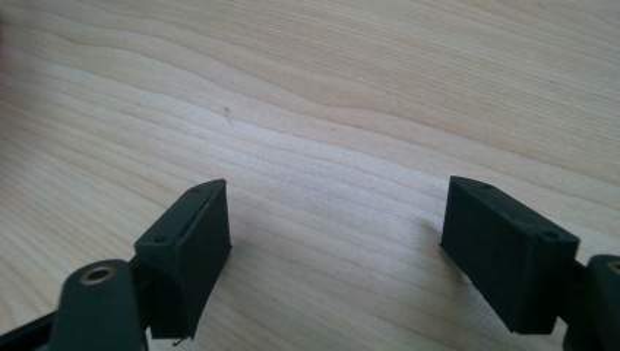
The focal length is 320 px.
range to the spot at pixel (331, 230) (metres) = 0.107
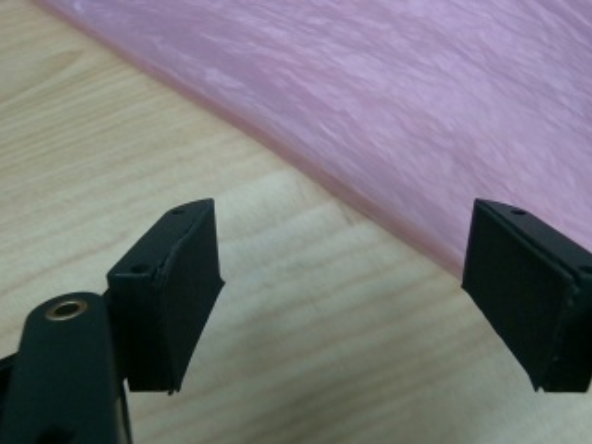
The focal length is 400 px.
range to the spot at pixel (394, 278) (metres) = 0.125
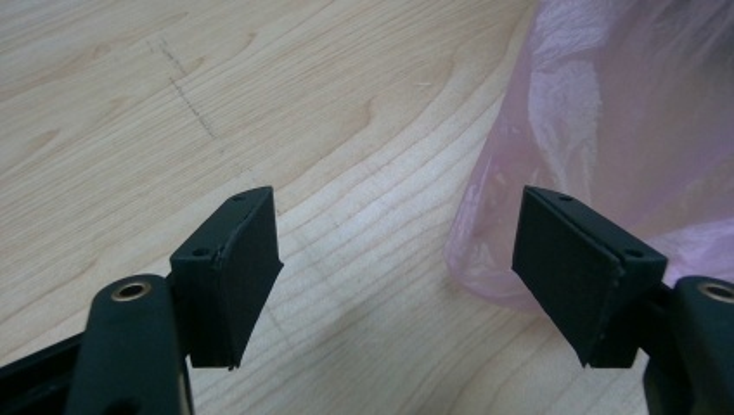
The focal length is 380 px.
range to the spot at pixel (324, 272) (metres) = 0.134
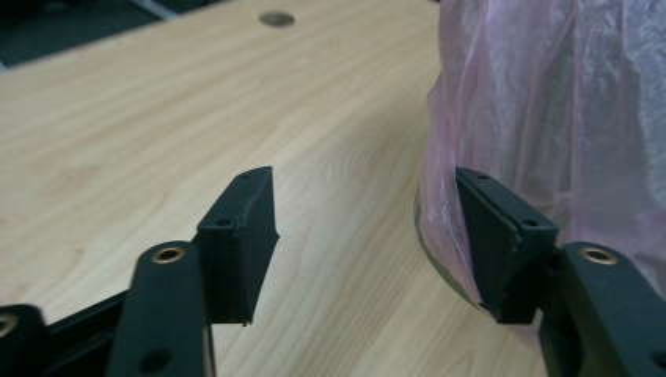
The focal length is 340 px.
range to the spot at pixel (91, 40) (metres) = 1.557
